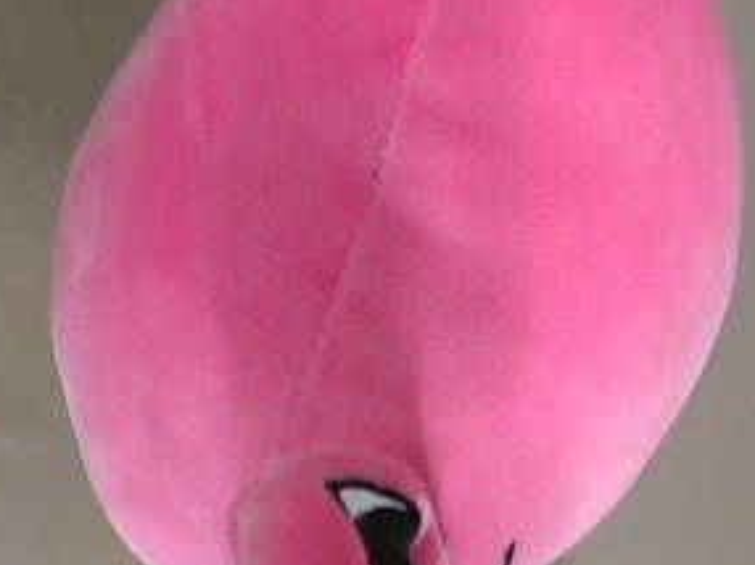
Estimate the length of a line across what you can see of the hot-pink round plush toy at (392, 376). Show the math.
Real size ~ 11.7 cm
Edges: (75, 163), (601, 516)
Size in the image = sqrt((601 - 75)**2 + (516 - 163)**2) = 633 px
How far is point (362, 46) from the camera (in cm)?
16.9
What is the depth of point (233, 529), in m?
0.143
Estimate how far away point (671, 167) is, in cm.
17.6
